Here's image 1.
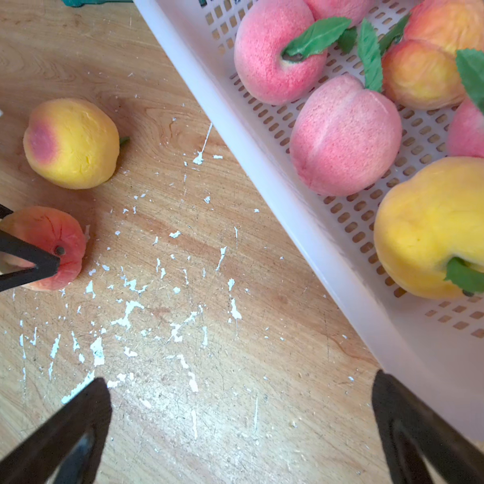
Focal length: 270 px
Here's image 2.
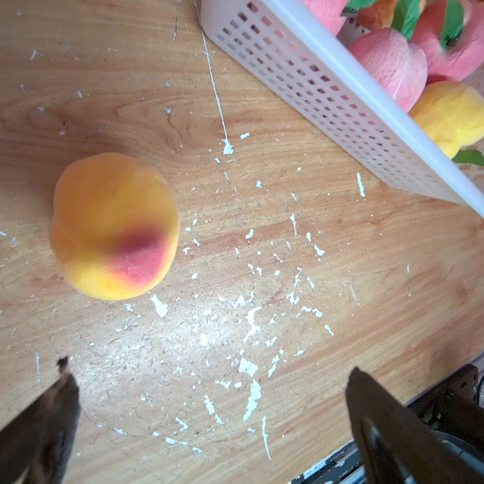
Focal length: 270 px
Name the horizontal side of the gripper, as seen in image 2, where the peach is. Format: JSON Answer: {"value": "left"}
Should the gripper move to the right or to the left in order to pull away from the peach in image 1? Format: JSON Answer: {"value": "left"}
